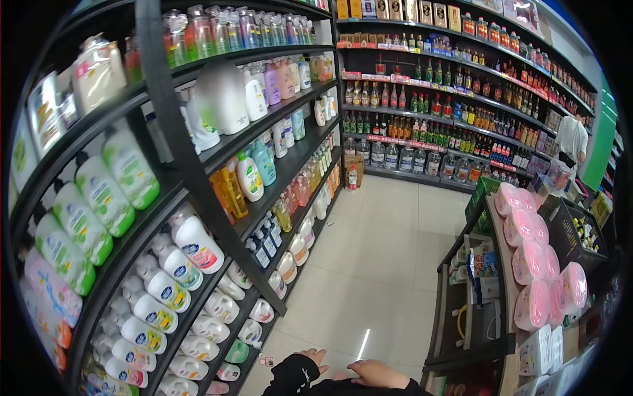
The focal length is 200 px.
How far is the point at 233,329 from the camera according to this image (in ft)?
2.437

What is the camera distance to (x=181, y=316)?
1.591 ft

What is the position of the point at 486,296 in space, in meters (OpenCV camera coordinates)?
(0.806, 0.455, 0.639)

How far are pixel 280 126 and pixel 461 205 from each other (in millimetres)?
1985

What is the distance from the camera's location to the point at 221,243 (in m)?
0.679

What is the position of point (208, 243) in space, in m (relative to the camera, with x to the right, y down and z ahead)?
(-0.366, 0.140, 0.595)

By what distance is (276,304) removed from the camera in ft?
3.667

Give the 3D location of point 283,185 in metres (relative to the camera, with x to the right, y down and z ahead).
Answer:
(-0.180, -0.083, 1.029)

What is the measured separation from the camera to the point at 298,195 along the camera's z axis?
1.262 meters

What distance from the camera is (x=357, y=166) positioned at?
6.410ft

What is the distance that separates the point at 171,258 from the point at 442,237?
1.892 metres

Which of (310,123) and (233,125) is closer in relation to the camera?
(233,125)

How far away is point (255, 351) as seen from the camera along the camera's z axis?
3.086 feet

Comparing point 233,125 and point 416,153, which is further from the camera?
point 416,153

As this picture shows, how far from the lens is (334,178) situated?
1.877 meters

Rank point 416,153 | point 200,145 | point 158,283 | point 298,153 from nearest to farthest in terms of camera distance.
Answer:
point 158,283, point 200,145, point 298,153, point 416,153

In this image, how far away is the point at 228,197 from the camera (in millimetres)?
781

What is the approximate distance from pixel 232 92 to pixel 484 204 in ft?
4.066

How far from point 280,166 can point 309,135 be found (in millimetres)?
424

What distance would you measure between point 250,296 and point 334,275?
0.741 m

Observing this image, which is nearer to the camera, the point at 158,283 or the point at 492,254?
the point at 158,283

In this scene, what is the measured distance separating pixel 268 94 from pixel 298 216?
749 millimetres

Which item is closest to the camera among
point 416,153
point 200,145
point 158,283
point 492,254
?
point 158,283
